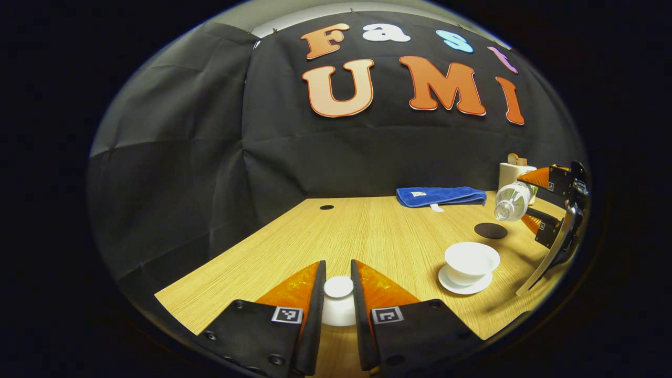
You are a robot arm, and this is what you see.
[request] From where the camera stands, is point 328,263 or point 239,136 closer?
[reply] point 328,263
[request] How far from the camera would you say point 386,210 is?
[reply] approximately 22.3 in
[request] By what amount is point 437,194 deeper than point 326,318?
[reply] approximately 19.3 in
[request] Is point 245,290 nearer to the camera than point 421,124, or the other way round?
[reply] point 245,290
[request] If you stretched a string from point 326,318 straight to point 328,263, how long would it be?
[reply] approximately 8.5 in
